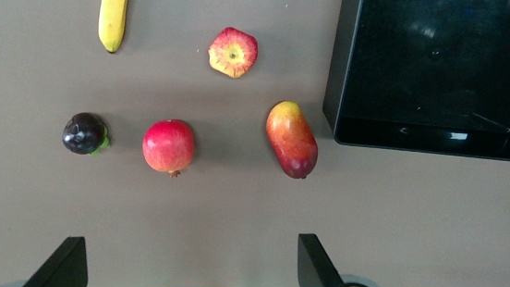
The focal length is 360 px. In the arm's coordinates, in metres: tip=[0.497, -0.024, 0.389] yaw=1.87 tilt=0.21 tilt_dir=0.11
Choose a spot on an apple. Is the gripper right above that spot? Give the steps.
Apple: pixel (234, 53)
Spot straight below the gripper: (220, 73)
Error right in the picture ≈ 0.020 m
Error up in the picture ≈ 0.039 m
Picture right, in the arm's axes = (cos(yaw), sin(yaw)) = (cos(1.87), sin(1.87)) = (-0.295, 0.956)
Picture up, in the arm's axes = (-sin(yaw), cos(yaw)) = (-0.956, -0.295)
Move = error right * picture right + error up * picture up = 0.020 * (-0.295, 0.956) + 0.039 * (-0.956, -0.295) = (-0.043, 0.008) m
New position = tip + move = (0.497, -0.024) + (-0.043, 0.008) = (0.454, -0.016) m
Distance to move = sqrt((-0.043)^2 + 0.008^2) = 0.044 m
Lined up (within 0.02 m)? 0.044 >= 0.02, so no
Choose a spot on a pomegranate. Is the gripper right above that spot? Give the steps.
Pomegranate: pixel (168, 145)
Spot straight below the gripper: (220, 73)
Error right in the picture ≈ -0.073 m
Error up in the picture ≈ -0.091 m
Picture right, in the arm's axes = (cos(yaw), sin(yaw)) = (cos(1.87), sin(1.87)) = (-0.295, 0.956)
Picture up, in the arm's axes = (-sin(yaw), cos(yaw)) = (-0.956, -0.295)
Move = error right * picture right + error up * picture up = -0.073 * (-0.295, 0.956) + (-0.091) * (-0.956, -0.295) = (0.109, -0.043) m
New position = tip + move = (0.497, -0.024) + (0.109, -0.043) = (0.606, -0.067) m
Distance to move = sqrt(0.109^2 + (-0.043)^2) = 0.117 m
Lined up (within 0.02 m)? 0.117 >= 0.02, so no
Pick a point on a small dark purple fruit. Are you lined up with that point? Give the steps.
Small dark purple fruit: pixel (85, 133)
Spot straight below the gripper: (220, 73)
Error right in the picture ≈ -0.199 m
Error up in the picture ≈ -0.079 m
Picture right, in the arm's axes = (cos(yaw), sin(yaw)) = (cos(1.87), sin(1.87)) = (-0.295, 0.956)
Picture up, in the arm's axes = (-sin(yaw), cos(yaw)) = (-0.956, -0.295)
Move = error right * picture right + error up * picture up = -0.199 * (-0.295, 0.956) + (-0.079) * (-0.956, -0.295) = (0.134, -0.167) m
New position = tip + move = (0.497, -0.024) + (0.134, -0.167) = (0.631, -0.191) m
Distance to move = sqrt(0.134^2 + (-0.167)^2) = 0.214 m
Lined up (within 0.02 m)? 0.214 >= 0.02, so no
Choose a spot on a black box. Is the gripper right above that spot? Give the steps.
Black box: pixel (346, 57)
Spot straight below the gripper: (220, 73)
Error right in the picture ≈ 0.163 m
Error up in the picture ≈ 0.033 m
Picture right, in the arm's axes = (cos(yaw), sin(yaw)) = (cos(1.87), sin(1.87)) = (-0.295, 0.956)
Picture up, in the arm's axes = (-sin(yaw), cos(yaw)) = (-0.956, -0.295)
Move = error right * picture right + error up * picture up = 0.163 * (-0.295, 0.956) + 0.033 * (-0.956, -0.295) = (-0.080, 0.146) m
New position = tip + move = (0.497, -0.024) + (-0.080, 0.146) = (0.417, 0.122) m
Distance to move = sqrt((-0.080)^2 + 0.146^2) = 0.166 m
Lined up (within 0.02 m)? 0.166 >= 0.02, so no
